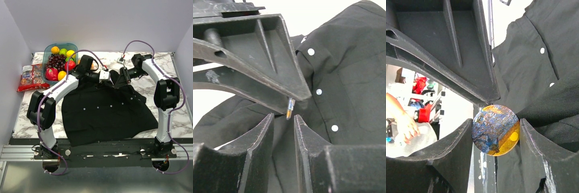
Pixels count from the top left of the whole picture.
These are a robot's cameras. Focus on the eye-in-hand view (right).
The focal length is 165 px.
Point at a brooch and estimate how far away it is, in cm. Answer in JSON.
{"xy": [495, 130], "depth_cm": 13.6}
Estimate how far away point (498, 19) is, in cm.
54.8
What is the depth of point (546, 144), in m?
0.088
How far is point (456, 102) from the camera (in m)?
0.778
